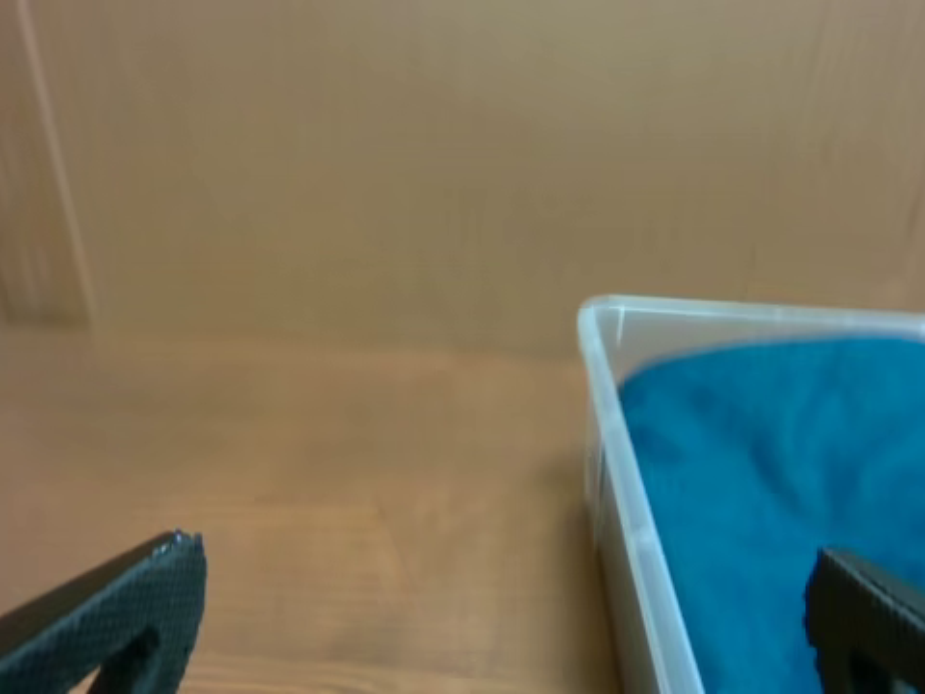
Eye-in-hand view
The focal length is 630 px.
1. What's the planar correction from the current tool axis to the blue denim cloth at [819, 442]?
Right 0.159 m, then down 0.107 m.
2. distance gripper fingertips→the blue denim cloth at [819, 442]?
0.270 m.
